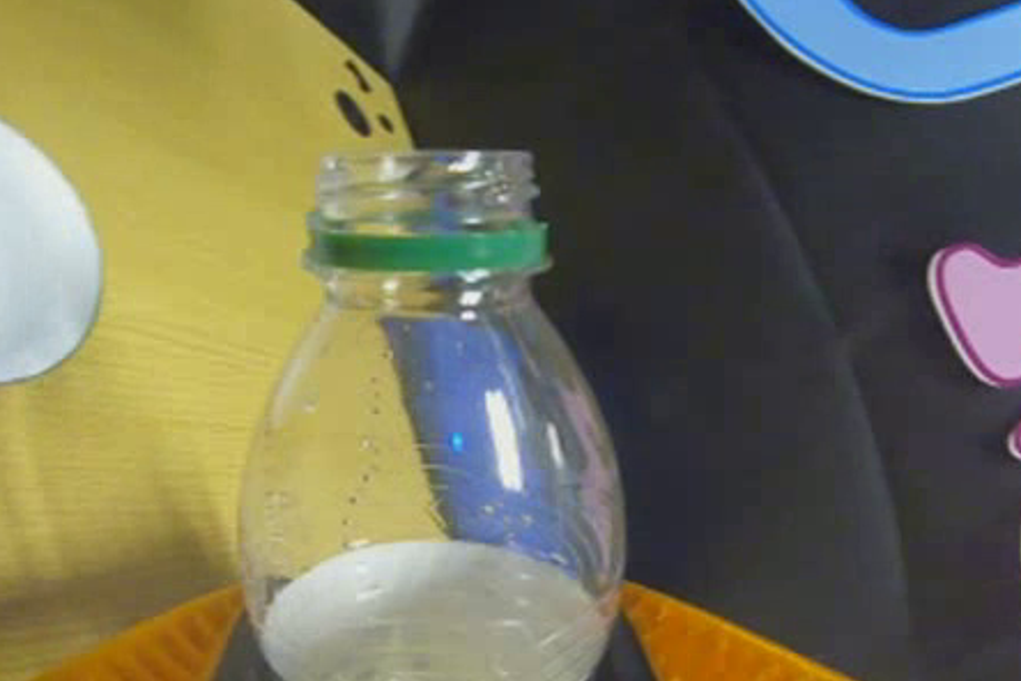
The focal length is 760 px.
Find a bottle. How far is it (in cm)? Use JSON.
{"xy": [435, 491], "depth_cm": 9.8}
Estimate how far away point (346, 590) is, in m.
0.101
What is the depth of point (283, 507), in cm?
10.4
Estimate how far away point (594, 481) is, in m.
0.106
